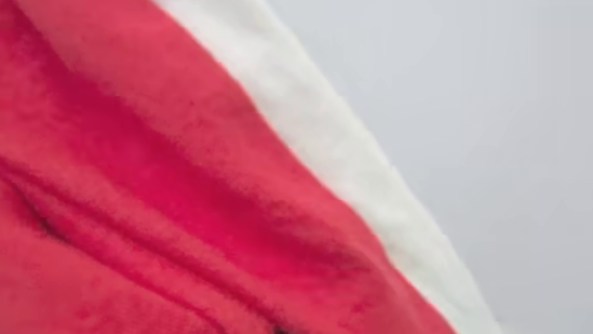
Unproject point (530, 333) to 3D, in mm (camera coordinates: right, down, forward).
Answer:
(315, 224, 711)

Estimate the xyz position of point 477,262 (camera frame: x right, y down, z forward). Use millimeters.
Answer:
(245, 130, 728)

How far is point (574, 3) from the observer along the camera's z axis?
0.559m

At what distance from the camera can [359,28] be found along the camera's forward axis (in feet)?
2.409

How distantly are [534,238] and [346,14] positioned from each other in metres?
0.371

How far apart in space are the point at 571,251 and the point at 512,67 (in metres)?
0.225

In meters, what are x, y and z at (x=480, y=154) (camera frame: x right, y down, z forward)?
(0.223, -0.014, 0.678)

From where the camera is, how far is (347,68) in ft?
2.518

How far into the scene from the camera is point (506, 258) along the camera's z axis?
70.2cm

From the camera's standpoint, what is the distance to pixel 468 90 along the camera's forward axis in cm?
66.0

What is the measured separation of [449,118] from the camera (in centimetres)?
68.8

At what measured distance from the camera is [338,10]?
0.746 meters

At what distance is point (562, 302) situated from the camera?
2.197 ft

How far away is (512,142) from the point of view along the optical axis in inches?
25.41
